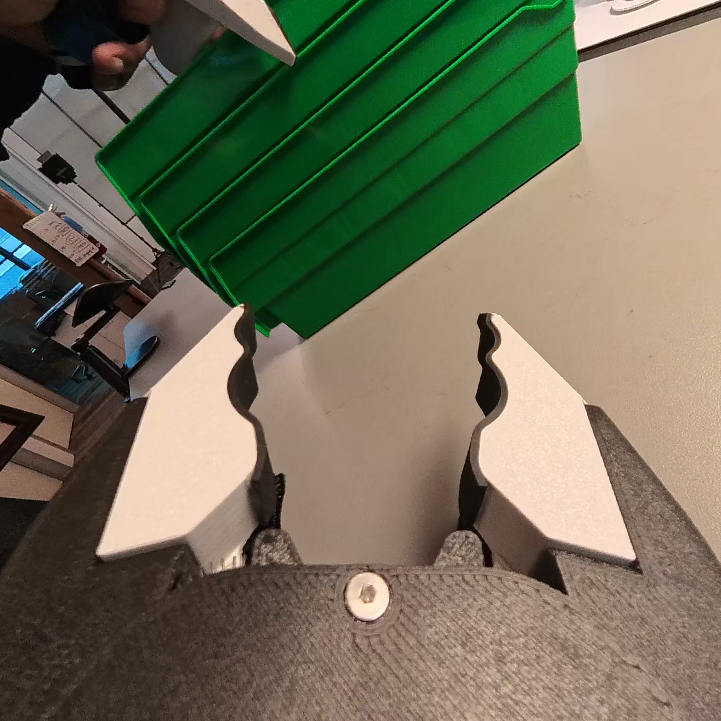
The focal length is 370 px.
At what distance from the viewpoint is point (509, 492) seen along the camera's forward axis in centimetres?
6.9

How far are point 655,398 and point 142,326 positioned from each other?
75.5 cm

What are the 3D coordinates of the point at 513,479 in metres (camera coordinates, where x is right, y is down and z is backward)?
(0.030, 0.023, -0.072)

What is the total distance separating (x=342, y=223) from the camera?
0.247m

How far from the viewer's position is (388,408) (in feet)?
0.721

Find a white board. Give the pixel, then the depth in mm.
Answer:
[606,24], 346 mm

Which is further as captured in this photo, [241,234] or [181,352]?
[181,352]

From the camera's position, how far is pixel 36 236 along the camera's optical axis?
6.873ft

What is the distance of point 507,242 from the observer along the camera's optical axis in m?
0.246

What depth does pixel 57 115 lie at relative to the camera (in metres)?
4.867

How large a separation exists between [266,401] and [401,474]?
0.485 feet

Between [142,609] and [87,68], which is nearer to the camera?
[142,609]

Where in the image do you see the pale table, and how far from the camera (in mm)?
[644,283], 172 mm

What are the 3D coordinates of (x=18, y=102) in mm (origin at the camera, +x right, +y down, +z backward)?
(-213, -162, -229)

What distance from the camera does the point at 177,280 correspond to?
76.2 cm

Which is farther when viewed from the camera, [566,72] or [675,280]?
[566,72]

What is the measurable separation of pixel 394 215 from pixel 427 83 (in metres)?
0.077

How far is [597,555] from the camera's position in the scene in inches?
2.40

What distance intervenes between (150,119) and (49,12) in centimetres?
8.4
